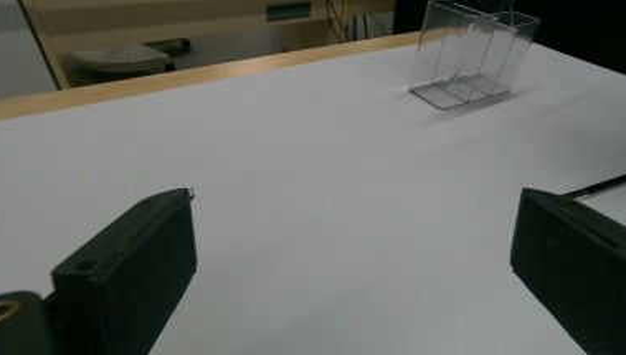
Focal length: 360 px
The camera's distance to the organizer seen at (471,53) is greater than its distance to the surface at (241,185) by 8 cm.
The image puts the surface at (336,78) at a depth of 45 cm.
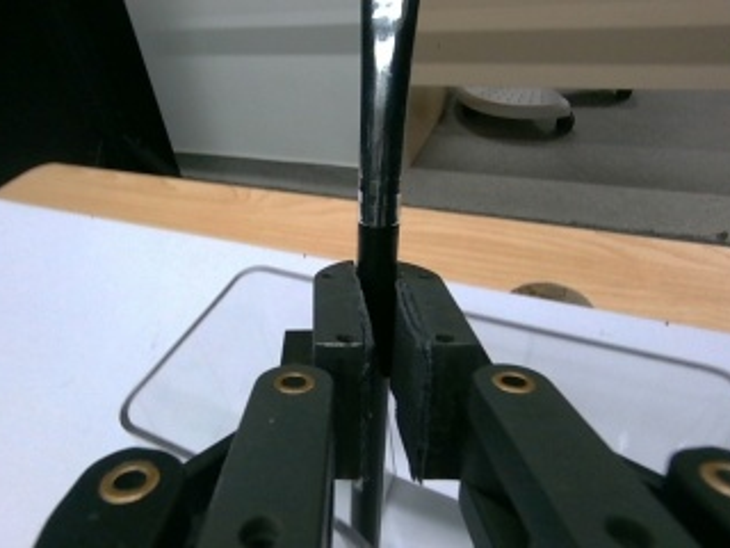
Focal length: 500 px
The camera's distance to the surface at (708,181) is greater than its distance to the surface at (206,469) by 136 cm.
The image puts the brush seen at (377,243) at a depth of 10 cm.
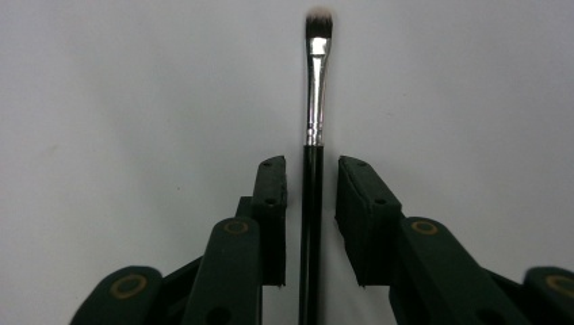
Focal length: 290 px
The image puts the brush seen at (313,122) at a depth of 11 cm.
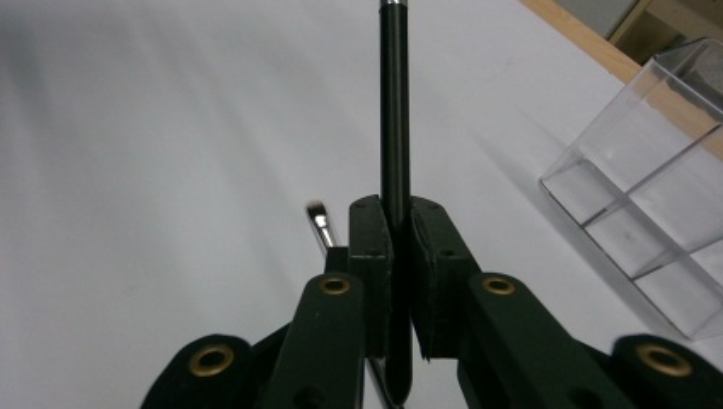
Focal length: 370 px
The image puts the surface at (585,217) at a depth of 24 cm.
